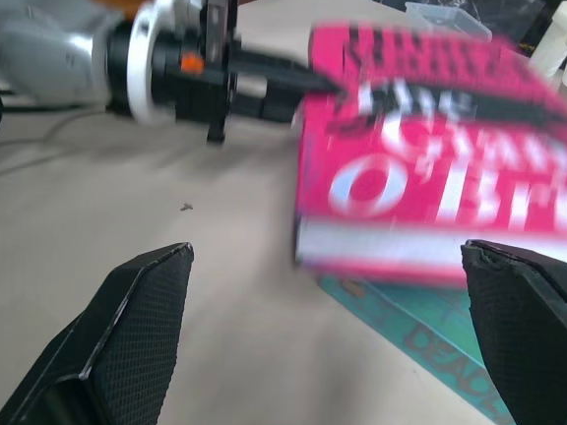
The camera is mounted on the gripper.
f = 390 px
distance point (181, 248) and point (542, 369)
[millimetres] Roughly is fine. 79
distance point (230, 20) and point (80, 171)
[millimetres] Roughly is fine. 145
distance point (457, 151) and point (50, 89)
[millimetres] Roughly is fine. 223
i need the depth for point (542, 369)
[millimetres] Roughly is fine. 66
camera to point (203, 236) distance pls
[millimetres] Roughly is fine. 246
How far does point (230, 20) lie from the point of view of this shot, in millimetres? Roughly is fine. 214
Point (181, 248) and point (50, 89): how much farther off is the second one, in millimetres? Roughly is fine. 124
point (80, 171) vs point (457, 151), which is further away point (80, 171)
